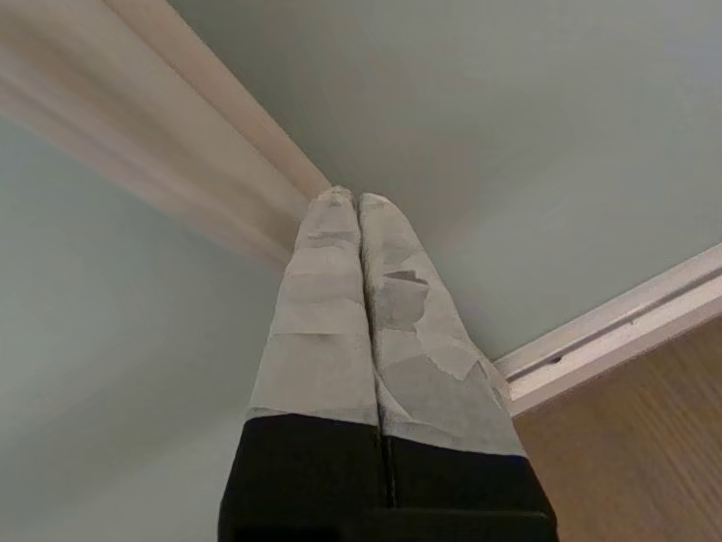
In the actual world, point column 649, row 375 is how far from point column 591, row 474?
approx. 5.3 in
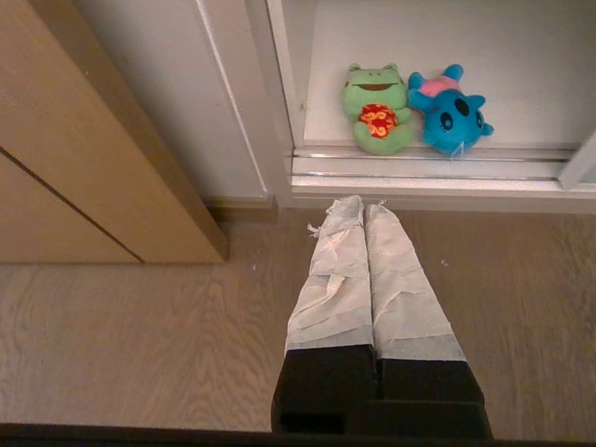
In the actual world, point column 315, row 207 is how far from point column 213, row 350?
approx. 13.0 in
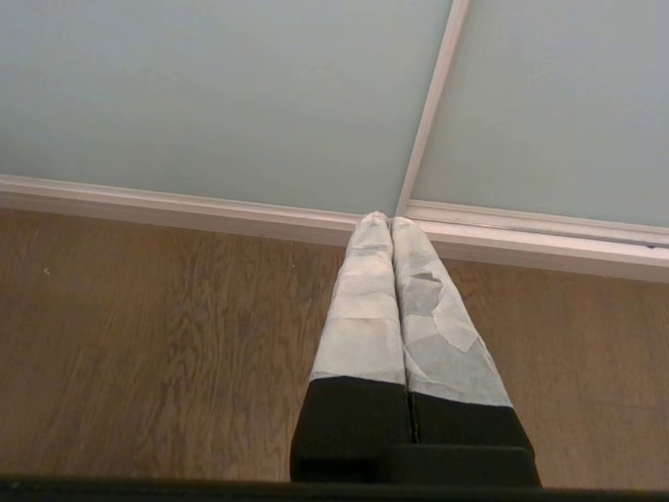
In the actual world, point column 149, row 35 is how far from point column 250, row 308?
approx. 17.0 in
